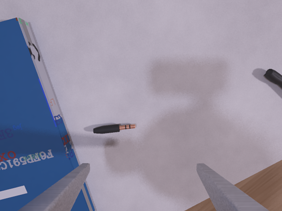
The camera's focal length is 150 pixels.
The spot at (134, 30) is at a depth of 12 centimetres.
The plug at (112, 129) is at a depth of 13 centimetres.
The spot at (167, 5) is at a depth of 12 centimetres.
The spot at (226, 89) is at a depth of 13 centimetres.
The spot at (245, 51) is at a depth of 12 centimetres.
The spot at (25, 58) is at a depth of 11 centimetres.
